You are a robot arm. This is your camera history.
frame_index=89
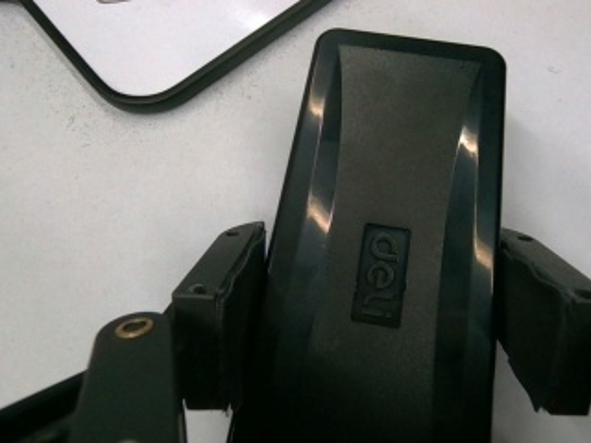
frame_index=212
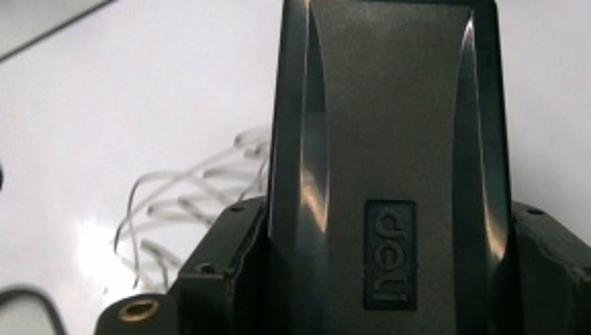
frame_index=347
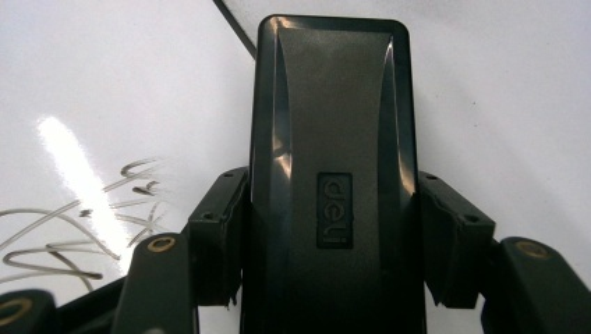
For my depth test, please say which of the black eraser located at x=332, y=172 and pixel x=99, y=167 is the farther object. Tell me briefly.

The more distant is pixel x=99, y=167.

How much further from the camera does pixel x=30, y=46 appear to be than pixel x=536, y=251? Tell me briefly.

Something like 2.3 in.

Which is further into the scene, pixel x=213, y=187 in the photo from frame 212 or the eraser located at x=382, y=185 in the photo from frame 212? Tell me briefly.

That's pixel x=213, y=187 in the photo from frame 212.

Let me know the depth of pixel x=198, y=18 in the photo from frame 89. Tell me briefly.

Roughly 5.4 in.

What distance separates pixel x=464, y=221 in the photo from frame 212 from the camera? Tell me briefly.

Roughly 2.9 in.

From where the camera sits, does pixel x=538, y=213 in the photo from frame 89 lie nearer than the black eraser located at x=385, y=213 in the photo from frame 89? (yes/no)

no

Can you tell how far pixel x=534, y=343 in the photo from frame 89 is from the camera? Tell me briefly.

That's 2.6 in.

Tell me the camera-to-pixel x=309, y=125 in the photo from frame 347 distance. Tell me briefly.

3.2 in from the camera.

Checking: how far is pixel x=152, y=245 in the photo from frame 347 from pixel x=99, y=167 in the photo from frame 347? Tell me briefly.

My estimate is 2.7 in.

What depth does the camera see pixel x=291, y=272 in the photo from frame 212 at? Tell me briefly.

It's 2.9 in away.

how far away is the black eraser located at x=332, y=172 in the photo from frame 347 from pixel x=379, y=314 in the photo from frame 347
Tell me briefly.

Approximately 1.4 in.

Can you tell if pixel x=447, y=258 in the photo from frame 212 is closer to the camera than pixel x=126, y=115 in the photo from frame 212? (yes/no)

yes

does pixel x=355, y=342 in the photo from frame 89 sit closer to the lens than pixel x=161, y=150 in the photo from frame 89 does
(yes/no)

yes

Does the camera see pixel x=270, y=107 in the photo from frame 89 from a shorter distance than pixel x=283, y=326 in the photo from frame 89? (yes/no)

no

